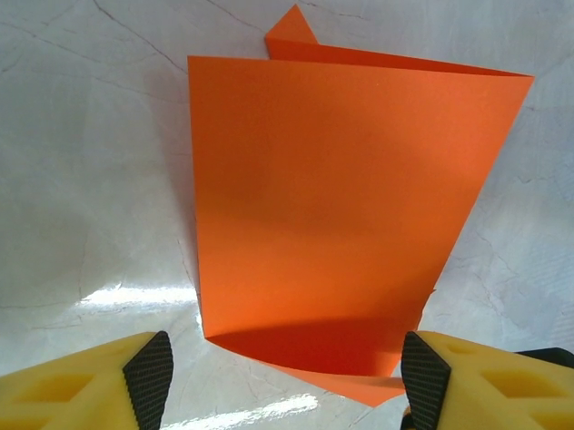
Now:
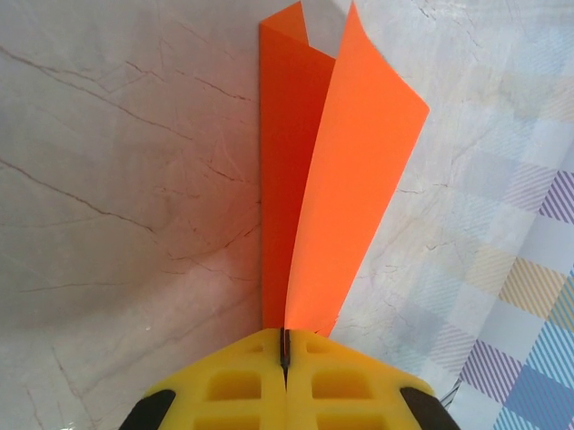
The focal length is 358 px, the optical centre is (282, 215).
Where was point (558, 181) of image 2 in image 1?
out of view
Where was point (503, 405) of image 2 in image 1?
out of view
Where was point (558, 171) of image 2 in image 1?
out of view
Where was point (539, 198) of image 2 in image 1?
out of view
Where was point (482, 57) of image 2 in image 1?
out of view
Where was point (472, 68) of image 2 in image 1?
out of view
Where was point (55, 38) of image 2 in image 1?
out of view
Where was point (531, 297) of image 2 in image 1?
out of view
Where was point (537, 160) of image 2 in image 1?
out of view
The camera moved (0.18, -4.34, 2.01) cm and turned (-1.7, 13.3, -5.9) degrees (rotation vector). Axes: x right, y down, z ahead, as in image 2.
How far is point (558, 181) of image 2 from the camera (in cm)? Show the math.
Same point in image 1: out of view, so can't triangulate
Estimated depth: about 62.3 cm
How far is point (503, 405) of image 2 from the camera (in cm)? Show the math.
Same point in image 1: out of view, so can't triangulate
Estimated depth: about 64.0 cm
